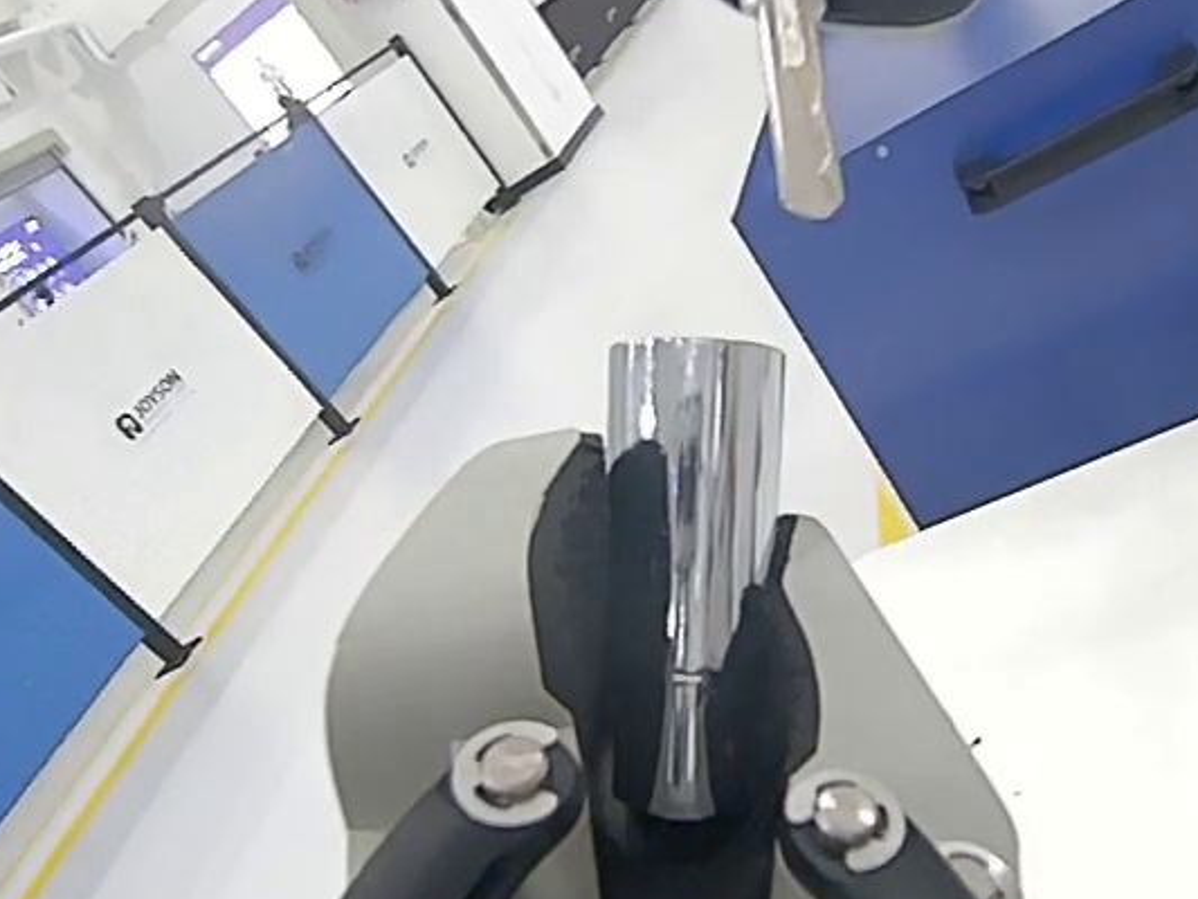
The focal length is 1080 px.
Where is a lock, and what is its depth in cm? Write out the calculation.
Location: (691, 556)
Edges: (697, 336), (697, 819)
Size in pixels = 819 - 336 = 483 px
Actual size ≈ 5.2 cm
Depth = focal length * actual size / size in pixels = 1080 * 5.2 / 483 = 11.6 cm
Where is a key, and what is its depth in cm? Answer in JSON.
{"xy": [794, 93], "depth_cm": 13.5}
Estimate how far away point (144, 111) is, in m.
5.76
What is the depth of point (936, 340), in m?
0.70
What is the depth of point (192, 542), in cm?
375.2
